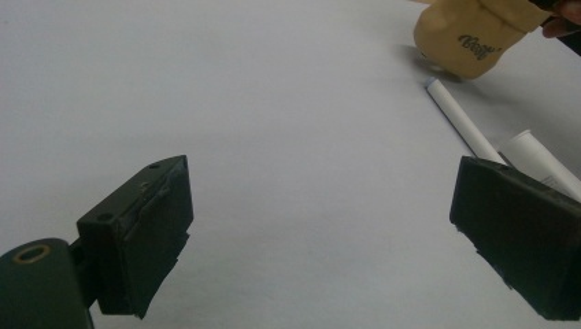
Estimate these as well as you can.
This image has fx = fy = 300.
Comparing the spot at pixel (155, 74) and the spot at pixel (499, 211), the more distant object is the spot at pixel (155, 74).
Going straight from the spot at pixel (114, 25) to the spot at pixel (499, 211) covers 10 inches.
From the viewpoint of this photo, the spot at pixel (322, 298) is 5 inches away.
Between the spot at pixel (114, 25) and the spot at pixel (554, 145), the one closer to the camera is the spot at pixel (114, 25).
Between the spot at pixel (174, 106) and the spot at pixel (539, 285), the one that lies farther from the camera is the spot at pixel (174, 106).
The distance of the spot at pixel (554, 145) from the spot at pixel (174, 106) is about 14 inches.
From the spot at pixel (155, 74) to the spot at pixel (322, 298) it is 7 inches.
